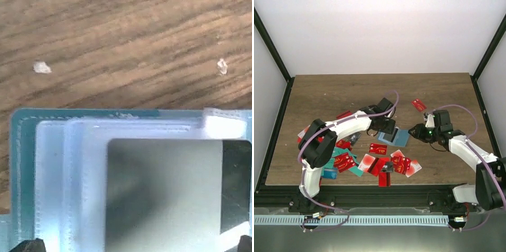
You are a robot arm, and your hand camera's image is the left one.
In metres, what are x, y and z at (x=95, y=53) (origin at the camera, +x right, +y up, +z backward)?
(-0.013, 0.029, -0.145)

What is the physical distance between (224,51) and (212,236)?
7.8cm

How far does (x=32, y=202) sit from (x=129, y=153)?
44mm

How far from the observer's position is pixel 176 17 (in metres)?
0.15

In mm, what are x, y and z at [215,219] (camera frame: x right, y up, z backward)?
(32, -34, -126)

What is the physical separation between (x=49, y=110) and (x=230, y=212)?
0.08 m

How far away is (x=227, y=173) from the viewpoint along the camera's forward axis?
12.6 cm

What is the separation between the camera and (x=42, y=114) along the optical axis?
14.0 centimetres

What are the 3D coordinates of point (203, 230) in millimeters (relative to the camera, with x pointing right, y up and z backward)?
(28, -37, -125)

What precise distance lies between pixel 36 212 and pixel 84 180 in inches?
0.95

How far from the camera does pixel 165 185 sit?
12.3cm

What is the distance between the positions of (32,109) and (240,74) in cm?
9.0

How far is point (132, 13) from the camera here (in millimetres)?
147

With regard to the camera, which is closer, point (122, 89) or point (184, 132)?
point (184, 132)

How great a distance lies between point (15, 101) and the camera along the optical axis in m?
0.14

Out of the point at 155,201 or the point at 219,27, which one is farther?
the point at 219,27

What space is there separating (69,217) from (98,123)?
3.5cm

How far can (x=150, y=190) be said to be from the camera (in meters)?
0.12

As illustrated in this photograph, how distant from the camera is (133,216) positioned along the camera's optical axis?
122 mm

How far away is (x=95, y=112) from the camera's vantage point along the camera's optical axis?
143mm

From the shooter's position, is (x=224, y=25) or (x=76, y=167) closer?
(x=76, y=167)
